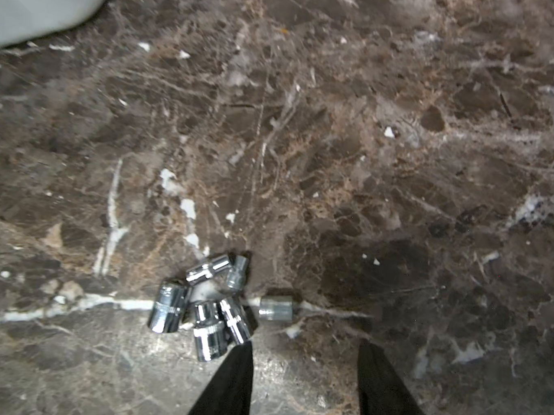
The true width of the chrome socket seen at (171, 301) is 1.7 centimetres.
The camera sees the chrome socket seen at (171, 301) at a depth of 15.5 centimetres.
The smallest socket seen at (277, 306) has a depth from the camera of 15.9 centimetres.
